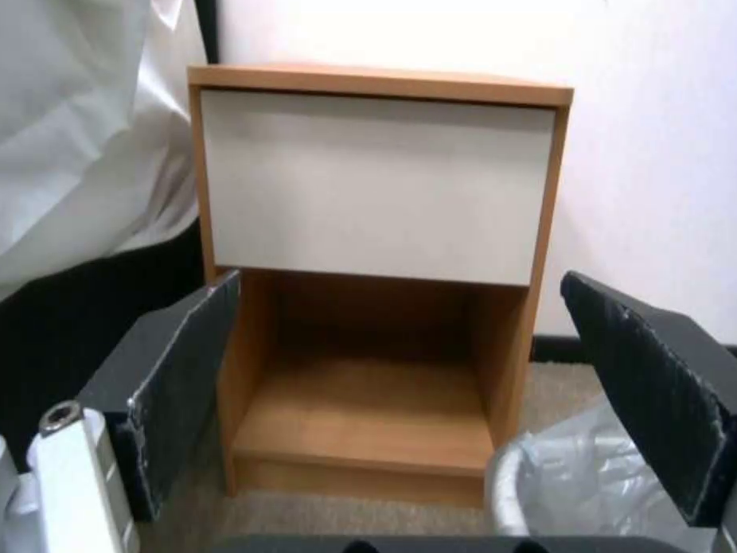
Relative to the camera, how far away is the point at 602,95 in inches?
27.27

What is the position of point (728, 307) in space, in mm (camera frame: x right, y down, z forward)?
(746, 48, 798)

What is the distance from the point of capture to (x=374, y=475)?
0.544 metres

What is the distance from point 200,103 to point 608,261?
2.525 ft

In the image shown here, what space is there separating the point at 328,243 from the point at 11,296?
27.1 centimetres

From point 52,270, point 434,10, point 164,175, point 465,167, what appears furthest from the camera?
point 434,10

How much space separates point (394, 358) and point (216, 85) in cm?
45.5

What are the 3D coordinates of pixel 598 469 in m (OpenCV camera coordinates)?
(0.153, 0.096, 0.256)

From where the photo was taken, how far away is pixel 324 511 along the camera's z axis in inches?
21.42

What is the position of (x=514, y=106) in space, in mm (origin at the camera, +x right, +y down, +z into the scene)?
(145, -127, 383)

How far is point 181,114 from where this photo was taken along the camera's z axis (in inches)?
18.92

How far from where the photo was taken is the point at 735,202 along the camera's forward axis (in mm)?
737

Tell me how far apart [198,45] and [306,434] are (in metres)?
0.471

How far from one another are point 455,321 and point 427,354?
3.99 inches

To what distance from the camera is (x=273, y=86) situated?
1.232 feet

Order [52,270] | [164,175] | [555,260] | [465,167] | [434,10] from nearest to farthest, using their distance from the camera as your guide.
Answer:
[52,270], [465,167], [164,175], [434,10], [555,260]

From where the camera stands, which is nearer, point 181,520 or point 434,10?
point 181,520

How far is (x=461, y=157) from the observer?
40.3 cm

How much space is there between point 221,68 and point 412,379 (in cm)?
46.0

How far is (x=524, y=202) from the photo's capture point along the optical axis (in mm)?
413

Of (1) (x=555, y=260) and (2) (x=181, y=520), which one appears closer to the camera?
(2) (x=181, y=520)

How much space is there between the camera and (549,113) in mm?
384
